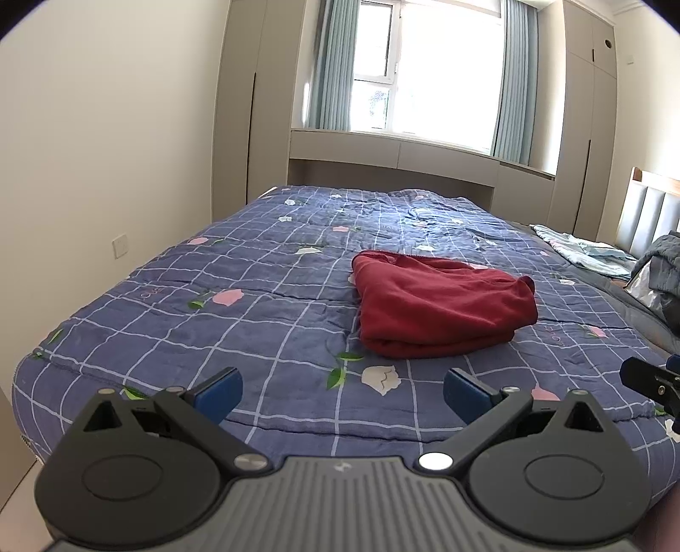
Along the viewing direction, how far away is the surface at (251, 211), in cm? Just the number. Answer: 90.0
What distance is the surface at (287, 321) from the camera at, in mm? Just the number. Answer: 374
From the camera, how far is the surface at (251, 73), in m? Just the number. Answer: 1.607
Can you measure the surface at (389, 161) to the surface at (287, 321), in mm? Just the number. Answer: 1733
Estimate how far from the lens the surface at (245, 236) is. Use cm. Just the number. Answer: 66.2
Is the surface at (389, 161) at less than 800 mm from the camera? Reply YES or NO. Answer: NO.
